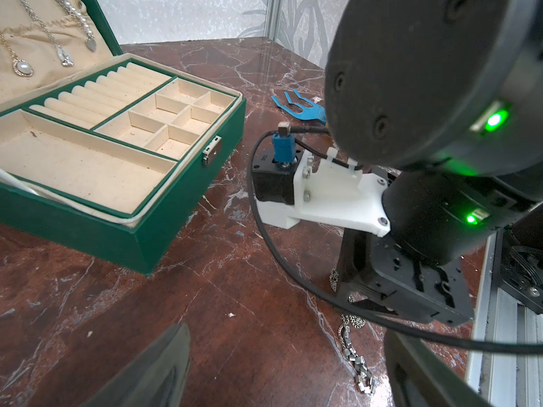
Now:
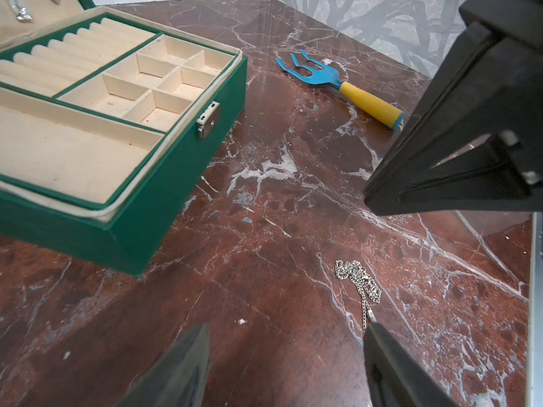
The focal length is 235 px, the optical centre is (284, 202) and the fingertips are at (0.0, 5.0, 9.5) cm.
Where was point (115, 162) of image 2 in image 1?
[136, 182]
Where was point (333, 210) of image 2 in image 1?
[313, 228]
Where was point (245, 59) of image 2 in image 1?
[244, 99]
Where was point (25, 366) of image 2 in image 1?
[57, 340]
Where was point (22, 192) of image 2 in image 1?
[70, 202]
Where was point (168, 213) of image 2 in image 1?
[176, 224]
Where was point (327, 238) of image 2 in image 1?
[306, 251]
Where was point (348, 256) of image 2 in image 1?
[323, 266]
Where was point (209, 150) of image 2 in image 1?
[211, 174]
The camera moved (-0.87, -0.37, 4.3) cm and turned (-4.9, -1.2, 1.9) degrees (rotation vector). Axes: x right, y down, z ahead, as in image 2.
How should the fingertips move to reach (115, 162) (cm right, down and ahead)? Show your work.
In image 1: (136, 182)
Lens distortion: small
Corrected for the turn = (136, 182) rotated by (4.9, 1.2, -1.9) degrees = (140, 167)
Parallax in x = 140 - 115 = 25 px
Pixels from centre = 140 - 284 = -144 px
Depth = (focal length * move right - pixels from centre * move ahead) / parallax = (235 * (-0.87) - (-144) * 4.3) / 25 = (-204.45 - (-619.2)) / 25 = 414.75 / 25 = 16.6 cm
Right of the camera: about -12.0 cm
Down from the camera: about -2.6 cm
From the fingertips = (right, down, depth) - fingertips = (-12.0, -2.6, 16.6) - (0.0, 5.0, 9.5) = (-12.0, -7.6, 7.1) cm
Is that point where the fingertips would close? no
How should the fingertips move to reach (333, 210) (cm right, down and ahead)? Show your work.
In image 1: (313, 228)
Lens distortion: small
Corrected for the turn = (313, 228) rotated by (4.9, 1.2, -1.9) degrees = (318, 207)
Parallax in x = 318 - 333 = -15 px
Pixels from centre = 318 - 284 = 34 px
Depth = (focal length * move right - pixels from centre * move ahead) / parallax = (235 * (-0.87) - 34 * 4.3) / (-15) = (-204.45 - 146.2) / (-15) = -350.65 / (-15) = 23.4 cm
Right of the camera = (x - centre x) * depth / focal length = (333 - 284) * 23.4 / 235 = 4.9 cm
Down from the camera = (y - centre y) * depth / focal length = (210 - 202) * 23.4 / 235 = 0.8 cm
From the fingertips = (right, down, depth) - fingertips = (4.9, 0.8, 23.4) - (0.0, 5.0, 9.5) = (4.9, -4.2, 13.9) cm
Is that point where the fingertips would close? no
